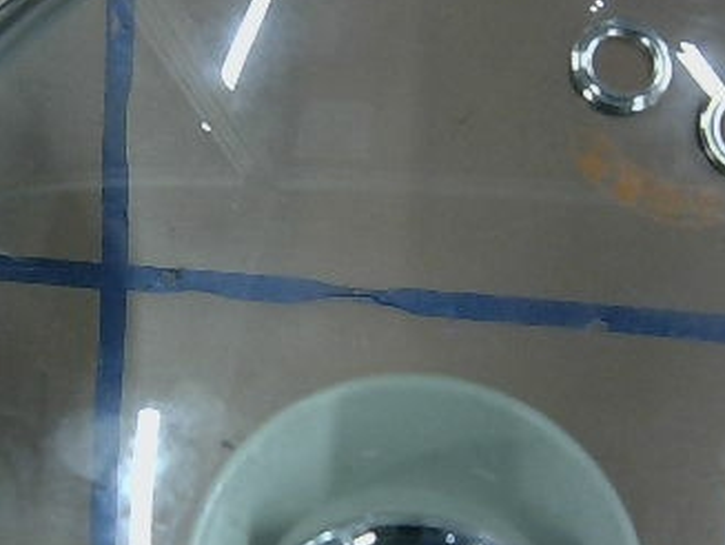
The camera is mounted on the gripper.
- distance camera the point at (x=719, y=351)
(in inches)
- Its depth is about 14.3 inches.
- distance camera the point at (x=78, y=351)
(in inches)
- Its depth is about 14.3 inches.
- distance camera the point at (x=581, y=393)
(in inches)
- Its depth is about 14.5 inches.
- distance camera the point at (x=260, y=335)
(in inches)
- Its depth is about 14.4 inches.
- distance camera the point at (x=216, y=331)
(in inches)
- Its depth is about 14.4 inches.
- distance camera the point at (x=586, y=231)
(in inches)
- Its depth is about 14.2 inches.
